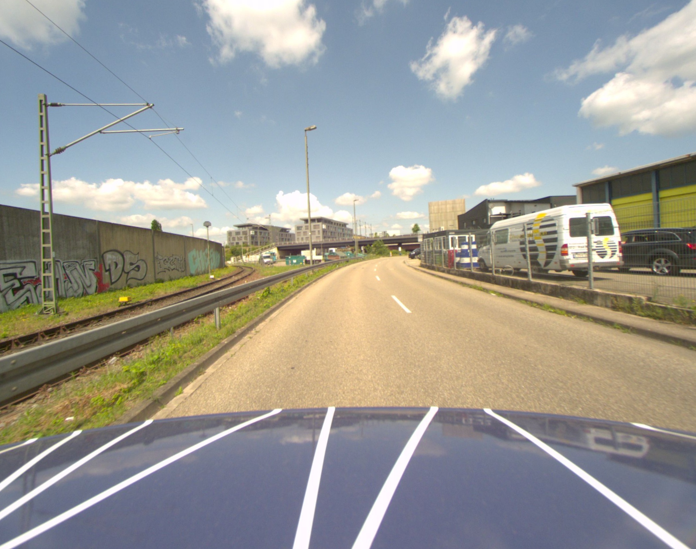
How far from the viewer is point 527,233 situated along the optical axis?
33.3 feet

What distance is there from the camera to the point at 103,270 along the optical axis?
16.1m

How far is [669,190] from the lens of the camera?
2092 centimetres

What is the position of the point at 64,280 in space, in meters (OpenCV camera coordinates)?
(-13.12, 0.28, 13.35)

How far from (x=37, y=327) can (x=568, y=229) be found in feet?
55.7

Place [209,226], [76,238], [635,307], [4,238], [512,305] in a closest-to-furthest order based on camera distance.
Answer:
[635,307]
[512,305]
[4,238]
[76,238]
[209,226]

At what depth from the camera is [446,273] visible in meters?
19.3

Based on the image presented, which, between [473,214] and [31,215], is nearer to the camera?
[31,215]

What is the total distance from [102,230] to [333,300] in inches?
570

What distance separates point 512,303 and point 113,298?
16696 mm

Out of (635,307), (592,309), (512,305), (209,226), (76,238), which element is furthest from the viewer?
(209,226)

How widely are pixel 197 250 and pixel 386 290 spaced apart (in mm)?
24796

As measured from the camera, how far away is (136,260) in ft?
63.4

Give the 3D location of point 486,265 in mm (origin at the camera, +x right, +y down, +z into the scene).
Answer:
(5910, -429, 13459)

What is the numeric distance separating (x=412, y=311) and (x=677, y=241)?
5.30m

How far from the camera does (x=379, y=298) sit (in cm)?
1097

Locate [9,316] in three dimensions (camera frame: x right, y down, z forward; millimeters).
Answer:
(-12026, 1499, 10242)

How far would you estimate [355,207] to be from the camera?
49443 mm

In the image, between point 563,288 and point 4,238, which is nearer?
point 563,288

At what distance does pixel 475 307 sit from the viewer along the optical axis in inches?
354

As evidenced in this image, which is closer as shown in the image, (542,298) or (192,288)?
(542,298)

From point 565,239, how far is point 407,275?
10.8 metres

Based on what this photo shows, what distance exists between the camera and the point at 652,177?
21.5 metres
